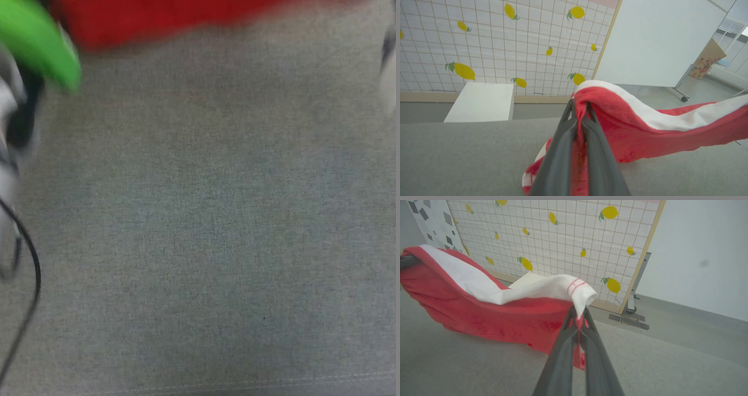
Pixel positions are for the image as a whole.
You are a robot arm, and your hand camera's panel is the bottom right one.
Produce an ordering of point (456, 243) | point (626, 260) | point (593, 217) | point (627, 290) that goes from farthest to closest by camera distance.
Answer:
point (456, 243) > point (627, 290) > point (626, 260) > point (593, 217)

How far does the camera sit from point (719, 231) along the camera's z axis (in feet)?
1.873

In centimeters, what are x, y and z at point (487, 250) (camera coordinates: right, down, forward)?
(-62.3, -33.9, 96.3)

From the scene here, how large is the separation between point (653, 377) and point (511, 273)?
103.6 cm

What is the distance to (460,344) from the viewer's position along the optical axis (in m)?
0.259

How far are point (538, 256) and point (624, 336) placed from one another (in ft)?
2.332

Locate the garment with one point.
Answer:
[495, 319]

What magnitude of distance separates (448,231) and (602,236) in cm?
117.5

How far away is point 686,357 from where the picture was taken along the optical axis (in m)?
0.283

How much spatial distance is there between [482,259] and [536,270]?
505 millimetres

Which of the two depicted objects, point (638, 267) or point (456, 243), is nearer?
point (638, 267)

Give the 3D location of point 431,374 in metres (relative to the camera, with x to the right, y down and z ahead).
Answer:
(-0.239, 0.131, 0.211)

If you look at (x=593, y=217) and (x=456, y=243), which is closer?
(x=593, y=217)

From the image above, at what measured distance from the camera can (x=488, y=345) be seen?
0.262 metres

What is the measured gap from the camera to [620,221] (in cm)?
58.1

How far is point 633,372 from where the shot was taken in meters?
0.244

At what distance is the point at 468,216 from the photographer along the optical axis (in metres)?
0.846

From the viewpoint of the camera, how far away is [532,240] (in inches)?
30.87
